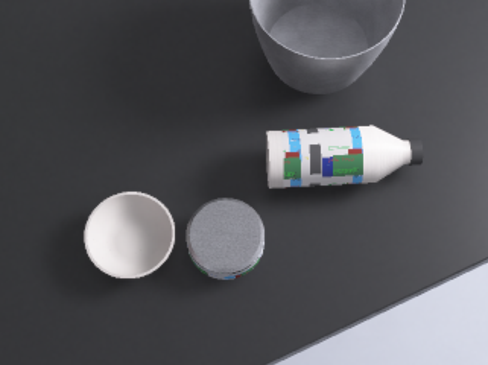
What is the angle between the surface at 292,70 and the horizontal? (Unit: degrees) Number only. 80
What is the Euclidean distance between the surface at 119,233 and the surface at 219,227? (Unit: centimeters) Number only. 11.6
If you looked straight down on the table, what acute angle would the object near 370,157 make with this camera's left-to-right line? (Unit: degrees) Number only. 3
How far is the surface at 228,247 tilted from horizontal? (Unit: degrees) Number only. 0
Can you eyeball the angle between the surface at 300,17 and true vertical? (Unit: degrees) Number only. 90
